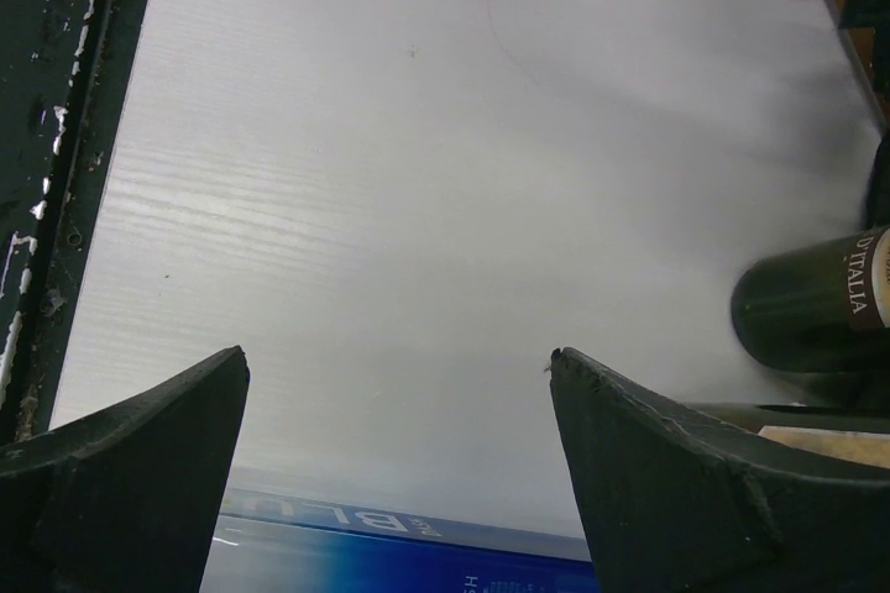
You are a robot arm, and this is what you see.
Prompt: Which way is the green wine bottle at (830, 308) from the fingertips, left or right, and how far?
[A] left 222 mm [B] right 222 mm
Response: B

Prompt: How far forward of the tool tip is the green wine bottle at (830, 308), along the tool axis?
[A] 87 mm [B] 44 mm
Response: A

